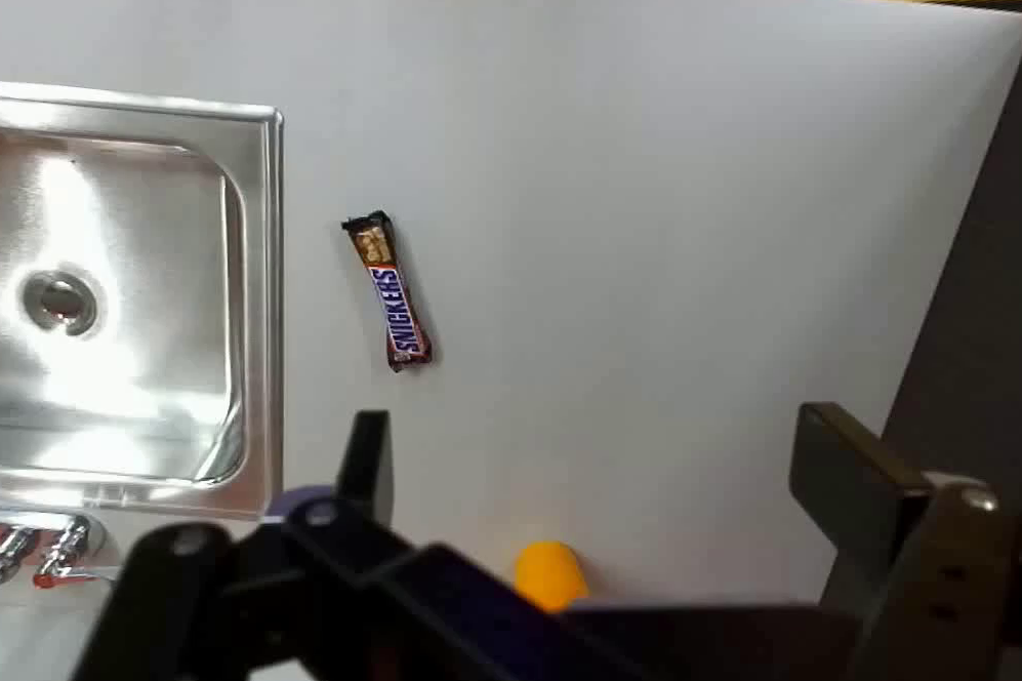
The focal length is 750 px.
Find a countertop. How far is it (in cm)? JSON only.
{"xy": [660, 246], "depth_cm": 58.5}
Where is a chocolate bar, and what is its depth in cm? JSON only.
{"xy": [394, 299], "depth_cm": 57.6}
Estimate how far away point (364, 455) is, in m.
0.136
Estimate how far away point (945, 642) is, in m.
0.080
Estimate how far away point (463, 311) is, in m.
0.610
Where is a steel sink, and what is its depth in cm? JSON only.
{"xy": [45, 108], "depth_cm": 54.6}
